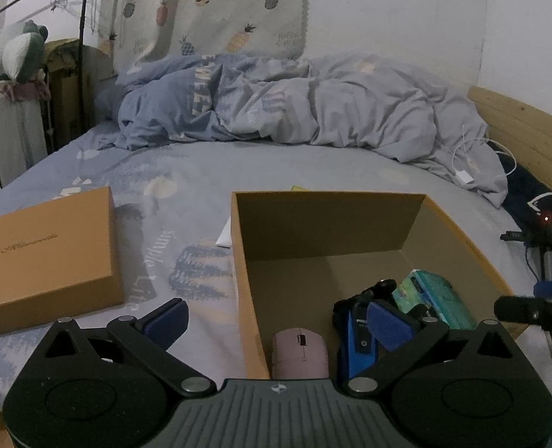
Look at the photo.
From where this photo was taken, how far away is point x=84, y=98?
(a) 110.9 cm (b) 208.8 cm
(a) 110.9 cm
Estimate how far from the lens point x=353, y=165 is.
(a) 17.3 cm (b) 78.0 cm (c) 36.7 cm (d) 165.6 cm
(b) 78.0 cm
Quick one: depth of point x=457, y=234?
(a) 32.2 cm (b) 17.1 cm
(a) 32.2 cm
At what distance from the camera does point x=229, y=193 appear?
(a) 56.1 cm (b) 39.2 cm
(a) 56.1 cm
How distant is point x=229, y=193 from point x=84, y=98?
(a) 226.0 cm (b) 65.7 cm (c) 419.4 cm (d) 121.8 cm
(d) 121.8 cm
